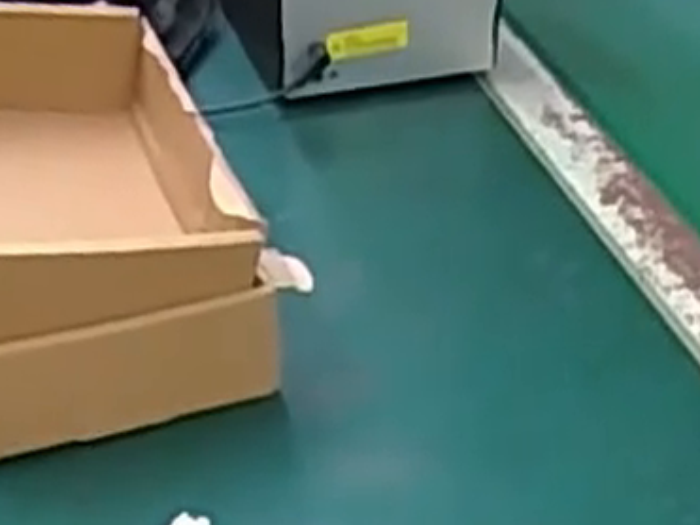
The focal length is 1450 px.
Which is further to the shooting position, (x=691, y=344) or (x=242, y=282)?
(x=691, y=344)

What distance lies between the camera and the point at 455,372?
23.44 inches

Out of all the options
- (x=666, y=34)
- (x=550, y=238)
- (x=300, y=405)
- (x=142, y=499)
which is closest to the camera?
(x=142, y=499)

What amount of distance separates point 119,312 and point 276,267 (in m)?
0.069

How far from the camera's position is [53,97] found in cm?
65.1

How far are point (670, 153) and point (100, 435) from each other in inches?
16.84

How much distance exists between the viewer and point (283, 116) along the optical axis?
79.3 centimetres

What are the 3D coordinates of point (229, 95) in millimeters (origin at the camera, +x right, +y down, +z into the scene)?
(-67, -93, 805)

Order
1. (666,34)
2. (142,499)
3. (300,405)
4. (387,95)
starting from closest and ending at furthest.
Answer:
(142,499) → (300,405) → (387,95) → (666,34)

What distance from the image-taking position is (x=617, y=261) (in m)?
0.670

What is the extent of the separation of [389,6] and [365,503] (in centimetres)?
34.2

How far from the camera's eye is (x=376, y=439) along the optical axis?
0.565 meters

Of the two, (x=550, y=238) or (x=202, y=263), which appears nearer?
(x=202, y=263)

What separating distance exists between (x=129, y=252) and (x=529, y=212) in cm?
23.9

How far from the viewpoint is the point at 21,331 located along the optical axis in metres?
0.517

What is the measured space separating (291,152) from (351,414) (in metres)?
0.236

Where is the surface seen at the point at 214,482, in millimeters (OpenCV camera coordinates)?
(-50, 81, 531)

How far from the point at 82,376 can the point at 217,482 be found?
65 millimetres

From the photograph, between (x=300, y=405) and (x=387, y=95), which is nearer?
(x=300, y=405)

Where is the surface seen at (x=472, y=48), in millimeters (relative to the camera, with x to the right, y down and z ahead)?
(67, -117, 807)

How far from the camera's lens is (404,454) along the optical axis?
0.555 meters

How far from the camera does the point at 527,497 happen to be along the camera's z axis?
53.4cm

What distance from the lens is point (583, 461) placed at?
21.69 inches
